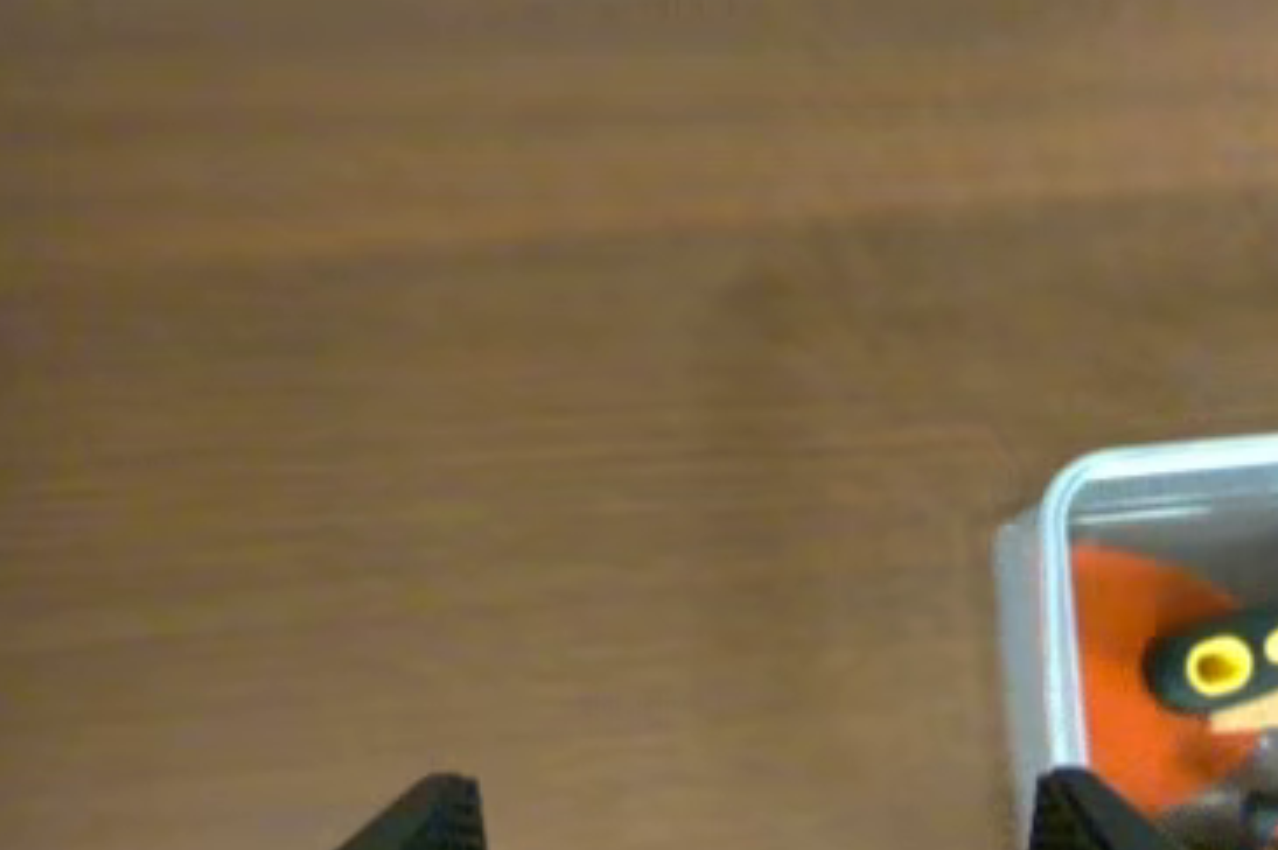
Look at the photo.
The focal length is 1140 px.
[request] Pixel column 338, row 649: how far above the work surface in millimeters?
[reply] 0
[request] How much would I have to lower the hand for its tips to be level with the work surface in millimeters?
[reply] 295
